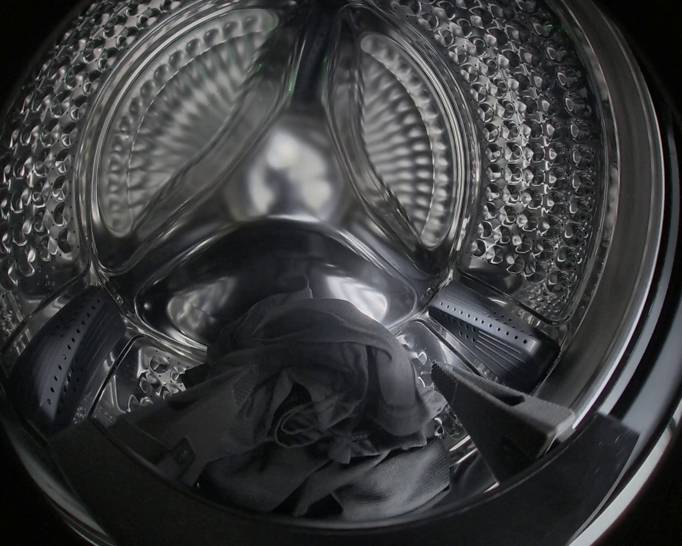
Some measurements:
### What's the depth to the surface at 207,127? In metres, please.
0.106m

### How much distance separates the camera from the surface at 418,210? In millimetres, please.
219mm

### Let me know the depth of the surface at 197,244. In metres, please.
0.143m

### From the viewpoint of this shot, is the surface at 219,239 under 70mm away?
nope

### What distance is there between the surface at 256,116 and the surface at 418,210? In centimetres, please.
20.3cm

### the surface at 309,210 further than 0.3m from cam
nope

